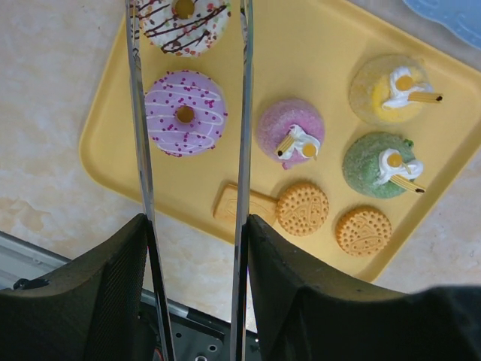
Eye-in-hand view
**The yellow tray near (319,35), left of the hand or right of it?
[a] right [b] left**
[a] right

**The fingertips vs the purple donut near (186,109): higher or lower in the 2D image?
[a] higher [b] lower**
[b] lower

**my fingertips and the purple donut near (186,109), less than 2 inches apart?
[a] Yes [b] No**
[b] No

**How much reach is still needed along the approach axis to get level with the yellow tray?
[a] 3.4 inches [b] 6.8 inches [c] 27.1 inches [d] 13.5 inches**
[b] 6.8 inches

